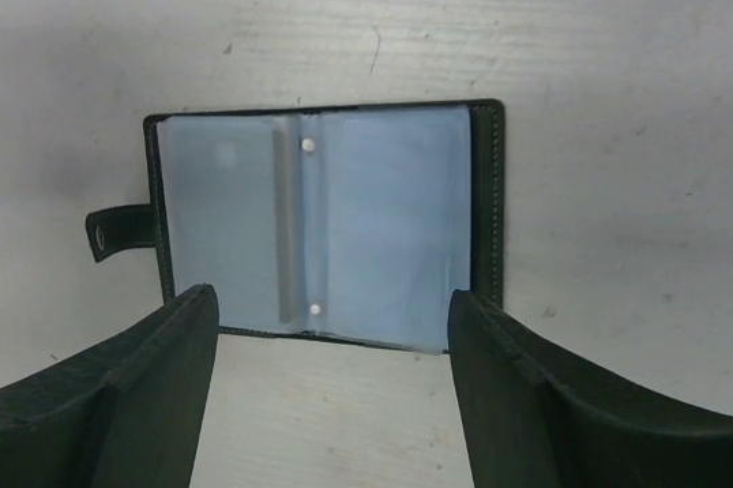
The depth at the card holder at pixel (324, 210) is 10.1 inches.
